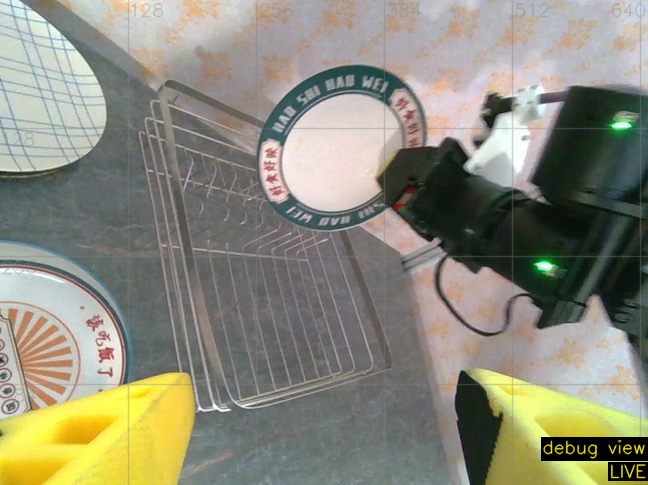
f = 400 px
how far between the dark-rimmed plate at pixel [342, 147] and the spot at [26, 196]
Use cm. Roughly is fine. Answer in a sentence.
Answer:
From the dark-rimmed plate at pixel [342, 147] to the spot at [26, 196] it is 33 centimetres.
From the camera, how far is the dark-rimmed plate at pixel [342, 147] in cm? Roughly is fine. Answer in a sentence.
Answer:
As far as I can tell, the dark-rimmed plate at pixel [342, 147] is 42 centimetres from the camera.
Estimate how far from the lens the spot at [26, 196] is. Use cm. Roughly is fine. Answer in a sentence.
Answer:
The estimated depth of the spot at [26, 196] from the camera is 41 centimetres.
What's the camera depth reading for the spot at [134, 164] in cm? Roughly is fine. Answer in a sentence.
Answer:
From the lens, the spot at [134, 164] is about 53 centimetres away.
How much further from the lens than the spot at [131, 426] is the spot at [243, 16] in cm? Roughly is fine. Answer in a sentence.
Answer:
The range offset of the spot at [243, 16] beyond the spot at [131, 426] is 48 centimetres.
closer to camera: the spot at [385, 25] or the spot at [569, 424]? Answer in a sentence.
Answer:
Comparing the spot at [385, 25] and the spot at [569, 424], the smaller distance from the camera belongs to the spot at [569, 424].
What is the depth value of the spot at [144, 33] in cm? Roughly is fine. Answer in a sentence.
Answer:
The spot at [144, 33] lies at roughly 56 centimetres from the camera.
